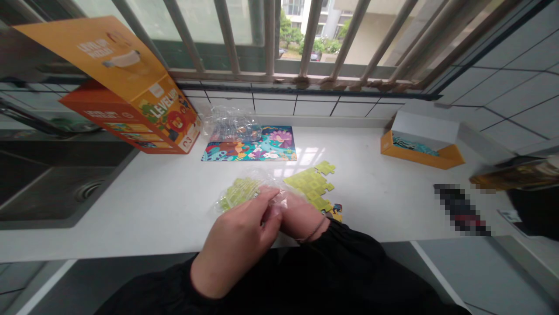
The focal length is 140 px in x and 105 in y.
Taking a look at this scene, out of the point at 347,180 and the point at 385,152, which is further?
the point at 385,152

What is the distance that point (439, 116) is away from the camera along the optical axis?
50.8 cm

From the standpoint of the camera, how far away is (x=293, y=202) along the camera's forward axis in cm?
24.7

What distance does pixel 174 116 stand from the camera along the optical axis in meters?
0.392

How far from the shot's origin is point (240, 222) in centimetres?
18.0

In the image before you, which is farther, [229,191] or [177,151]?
[177,151]

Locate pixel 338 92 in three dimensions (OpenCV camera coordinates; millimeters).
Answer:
(185, -294, 472)

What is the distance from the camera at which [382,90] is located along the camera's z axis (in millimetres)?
478

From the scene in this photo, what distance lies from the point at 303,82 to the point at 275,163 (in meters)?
0.345

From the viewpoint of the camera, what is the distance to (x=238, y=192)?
0.312 metres

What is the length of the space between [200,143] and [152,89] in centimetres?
22.0

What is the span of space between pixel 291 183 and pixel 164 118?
1.319 feet

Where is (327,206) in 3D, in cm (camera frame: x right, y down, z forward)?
(11.6, 16.8, 36.7)

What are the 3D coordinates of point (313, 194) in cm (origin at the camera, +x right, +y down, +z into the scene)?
(8.3, 13.5, 38.7)

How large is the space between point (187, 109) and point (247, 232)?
50.8 cm

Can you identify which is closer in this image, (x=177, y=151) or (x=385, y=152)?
(x=177, y=151)

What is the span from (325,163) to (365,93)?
352mm

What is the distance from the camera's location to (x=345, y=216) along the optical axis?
36.0 centimetres

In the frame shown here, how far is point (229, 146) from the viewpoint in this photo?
49.5 centimetres

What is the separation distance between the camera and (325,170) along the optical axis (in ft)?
1.476

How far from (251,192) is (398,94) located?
2.111 ft

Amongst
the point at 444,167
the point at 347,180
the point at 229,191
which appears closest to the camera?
the point at 229,191

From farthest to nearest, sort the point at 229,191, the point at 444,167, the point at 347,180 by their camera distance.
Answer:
the point at 444,167 > the point at 347,180 > the point at 229,191
